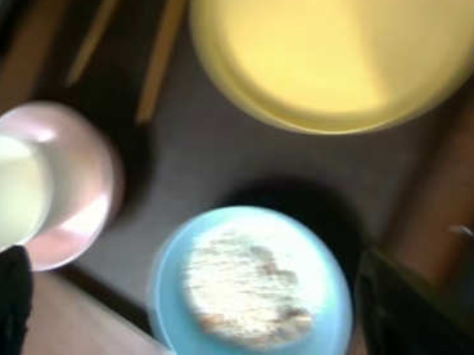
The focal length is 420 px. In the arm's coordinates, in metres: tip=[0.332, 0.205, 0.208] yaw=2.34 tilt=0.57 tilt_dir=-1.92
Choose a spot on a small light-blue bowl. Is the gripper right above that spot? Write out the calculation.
Small light-blue bowl: pixel (337, 320)
Where the gripper would land: (266, 208)
Error right in the picture ~ 0.041 m
Error up in the picture ~ -0.067 m
Picture right, in the arm's axes = (cos(yaw), sin(yaw)) = (cos(2.34), sin(2.34)) = (-0.696, 0.718)
Picture up, in the arm's axes = (-sin(yaw), cos(yaw)) = (-0.718, -0.696)
Move = error right * picture right + error up * picture up = 0.041 * (-0.696, 0.718) + (-0.067) * (-0.718, -0.696) = (0.020, 0.076) m
Target = tip + move = (0.332, 0.205) + (0.020, 0.076) = (0.352, 0.281) m
Length of the move = sqrt(0.020**2 + 0.076**2) = 0.079 m
Lined up (within 0.02 m)? 0.079 >= 0.02, so no
